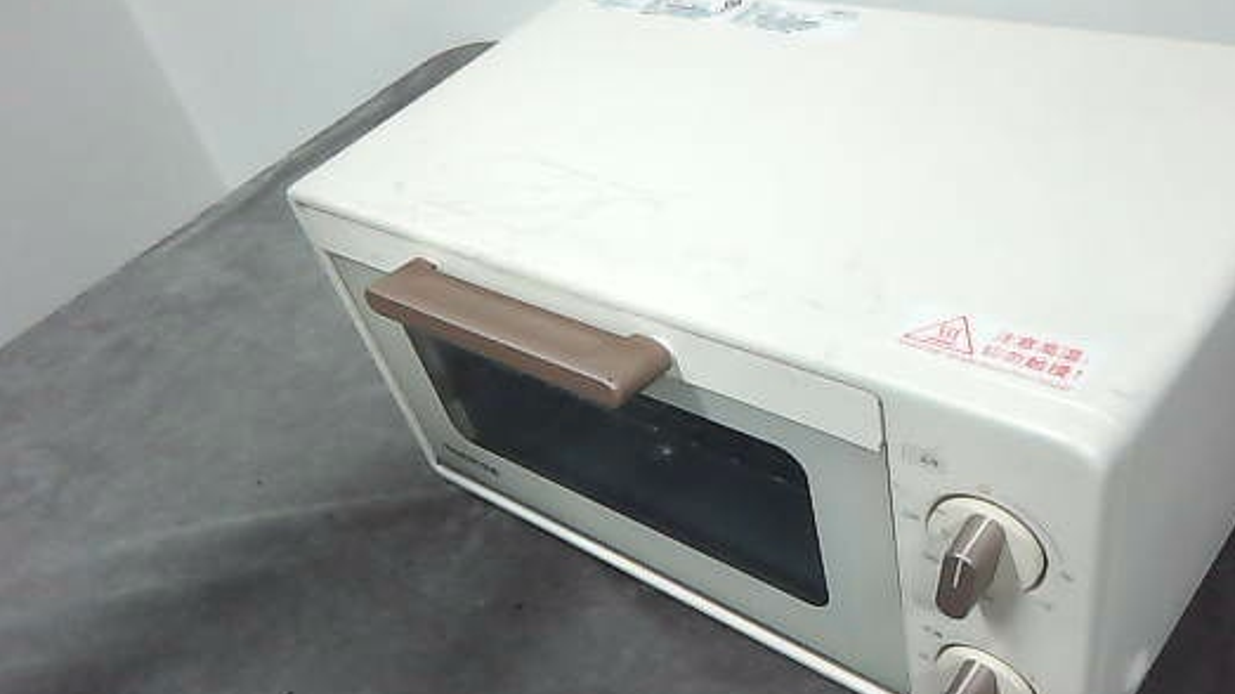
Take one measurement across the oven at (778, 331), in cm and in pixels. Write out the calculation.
Actual size ≈ 27.7 cm
Opposite edges: (648, 584), (941, 18)
Size in the image = √((941 - 648)² + (584 - 18)²) = 637 px
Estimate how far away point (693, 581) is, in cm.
48.4
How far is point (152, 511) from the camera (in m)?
0.664
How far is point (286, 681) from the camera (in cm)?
54.5
